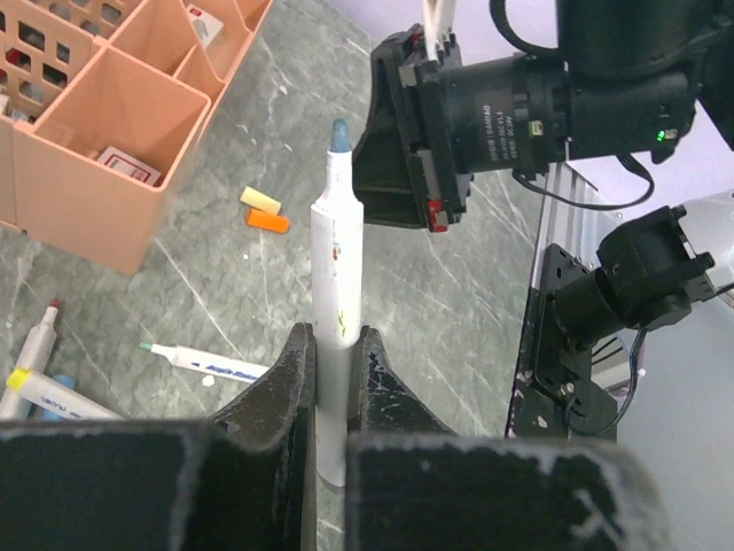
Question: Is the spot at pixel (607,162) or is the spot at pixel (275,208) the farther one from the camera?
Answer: The spot at pixel (607,162), by depth.

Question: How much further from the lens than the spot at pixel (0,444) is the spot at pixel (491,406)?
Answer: The gap is 14.9 in.

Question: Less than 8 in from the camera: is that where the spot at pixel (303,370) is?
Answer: yep

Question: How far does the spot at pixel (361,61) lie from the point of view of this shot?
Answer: The depth is 22.6 in.

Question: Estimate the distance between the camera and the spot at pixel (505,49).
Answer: Its depth is about 24.9 in.

